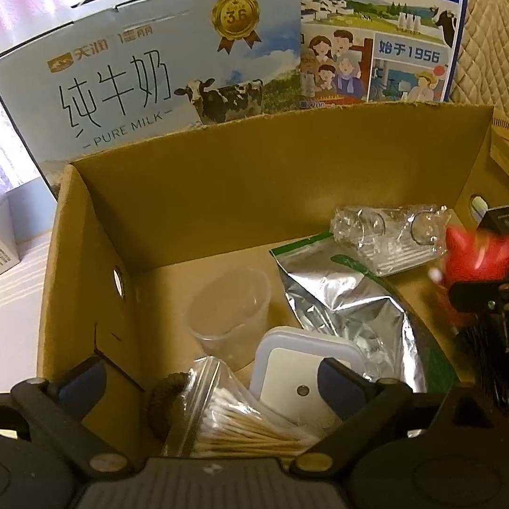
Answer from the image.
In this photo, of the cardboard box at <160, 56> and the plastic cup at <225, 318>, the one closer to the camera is the plastic cup.
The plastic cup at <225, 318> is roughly 1.7 inches across.
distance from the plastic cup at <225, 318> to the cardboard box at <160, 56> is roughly 8.1 inches
